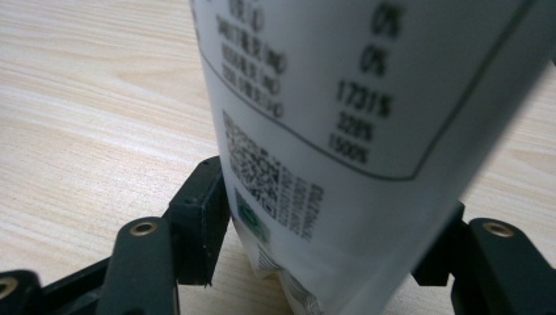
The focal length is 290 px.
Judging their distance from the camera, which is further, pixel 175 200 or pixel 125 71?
pixel 125 71

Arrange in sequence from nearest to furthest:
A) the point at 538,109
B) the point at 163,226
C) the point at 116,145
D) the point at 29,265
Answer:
the point at 163,226, the point at 29,265, the point at 116,145, the point at 538,109

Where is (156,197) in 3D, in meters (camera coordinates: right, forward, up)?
(-0.056, 0.131, -0.019)

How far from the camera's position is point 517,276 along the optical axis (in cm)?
5.3

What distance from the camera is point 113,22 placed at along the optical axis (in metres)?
0.226

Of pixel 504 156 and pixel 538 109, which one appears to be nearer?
pixel 504 156

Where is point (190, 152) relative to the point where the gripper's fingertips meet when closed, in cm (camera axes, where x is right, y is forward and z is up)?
(-5.4, 3.6, 0.9)

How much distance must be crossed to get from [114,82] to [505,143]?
0.788ft

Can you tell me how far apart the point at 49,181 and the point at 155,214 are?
56mm

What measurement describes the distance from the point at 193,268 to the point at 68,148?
11.8 cm

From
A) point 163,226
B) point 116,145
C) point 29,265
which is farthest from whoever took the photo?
point 116,145

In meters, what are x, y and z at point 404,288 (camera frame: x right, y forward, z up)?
(0.051, 0.113, -0.052)

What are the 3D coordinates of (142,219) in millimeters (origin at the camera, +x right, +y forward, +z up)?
(-33, 68, -15)

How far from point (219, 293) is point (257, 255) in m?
0.041

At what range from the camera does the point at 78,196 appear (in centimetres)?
12.9

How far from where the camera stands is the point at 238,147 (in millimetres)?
56

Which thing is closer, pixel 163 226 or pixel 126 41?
pixel 163 226

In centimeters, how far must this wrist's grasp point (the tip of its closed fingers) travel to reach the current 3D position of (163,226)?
5.9

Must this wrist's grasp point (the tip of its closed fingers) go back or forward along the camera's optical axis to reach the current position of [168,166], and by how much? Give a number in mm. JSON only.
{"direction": "forward", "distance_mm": 30}

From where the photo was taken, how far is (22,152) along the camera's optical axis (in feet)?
0.466

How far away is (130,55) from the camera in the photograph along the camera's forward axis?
0.653 ft

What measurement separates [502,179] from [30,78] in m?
0.282

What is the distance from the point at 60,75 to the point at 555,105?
326 millimetres

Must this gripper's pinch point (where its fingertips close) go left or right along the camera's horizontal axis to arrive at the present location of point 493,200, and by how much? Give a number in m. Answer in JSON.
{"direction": "right", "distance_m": 0.099}

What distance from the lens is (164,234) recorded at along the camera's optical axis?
6.4 centimetres

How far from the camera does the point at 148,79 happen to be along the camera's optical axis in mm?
184

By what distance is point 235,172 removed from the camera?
0.063 meters
